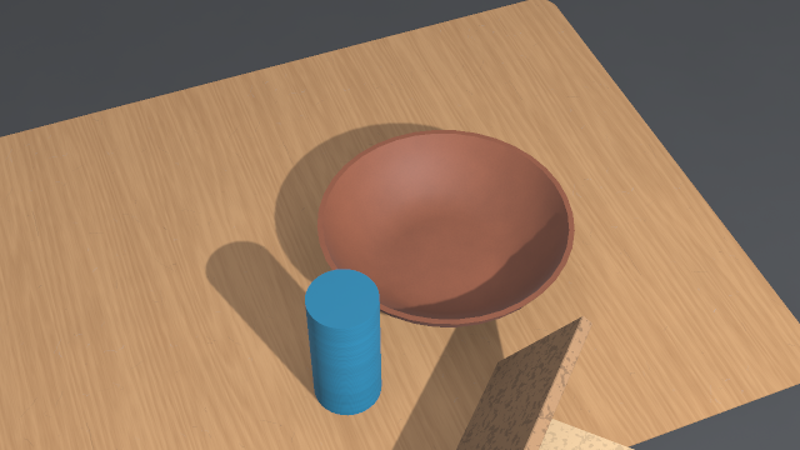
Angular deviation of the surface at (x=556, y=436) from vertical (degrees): 90
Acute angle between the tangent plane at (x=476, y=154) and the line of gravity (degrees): 32
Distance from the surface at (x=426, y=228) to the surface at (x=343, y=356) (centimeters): 13.9
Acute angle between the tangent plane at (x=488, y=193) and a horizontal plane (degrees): 39
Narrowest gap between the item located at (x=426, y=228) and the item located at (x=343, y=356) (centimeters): 1.1
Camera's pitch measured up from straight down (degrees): 41
